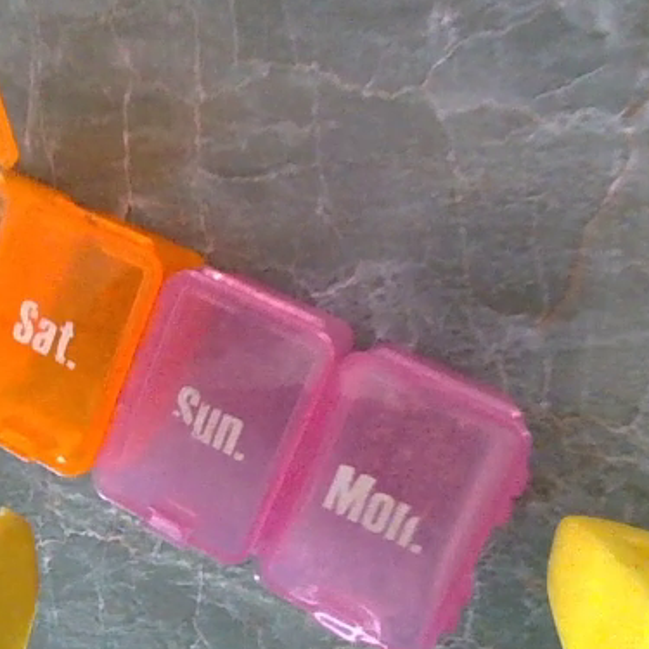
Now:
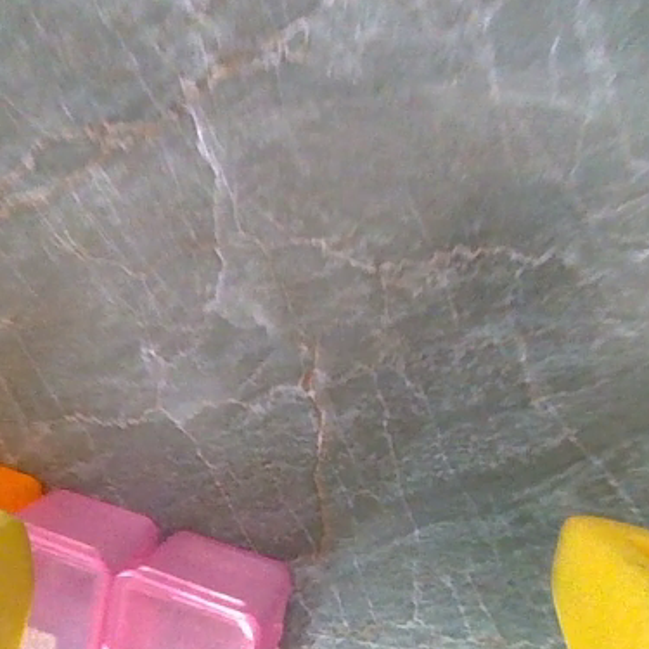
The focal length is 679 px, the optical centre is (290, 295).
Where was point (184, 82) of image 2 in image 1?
out of view
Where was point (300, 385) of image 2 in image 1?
[619, 115]
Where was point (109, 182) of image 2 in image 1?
out of view
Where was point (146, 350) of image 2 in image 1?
[438, 16]
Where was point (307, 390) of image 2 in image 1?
[625, 124]
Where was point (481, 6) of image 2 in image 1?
out of view
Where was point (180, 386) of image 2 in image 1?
[463, 72]
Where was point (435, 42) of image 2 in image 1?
out of view
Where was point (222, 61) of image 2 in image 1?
out of view
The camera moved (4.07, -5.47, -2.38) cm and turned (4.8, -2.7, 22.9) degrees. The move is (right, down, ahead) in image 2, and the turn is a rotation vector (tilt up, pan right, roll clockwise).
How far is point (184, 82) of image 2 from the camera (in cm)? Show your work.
In image 1: out of view, so can't triangulate
Estimated depth ≈ 13.1 cm
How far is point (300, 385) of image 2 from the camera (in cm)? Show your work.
In image 1: (619, 115)
Lens distortion: small
Without the rotation = (619, 115) rotated by (-4.8, 2.7, -22.9) degrees = (564, 52)
Disparity in y = 52 − 385 = -333 px
Pixels from centre = 52 − 295 = -243 px
Depth = (focal length × move down − pixels from centre × move ahead) / disparity = (679 × (-5.47) − (-243) × (-2.38)) / (-333) = (-3714.13 − 578.34) / (-333) = -4292.47 / (-333) = 12.9 cm
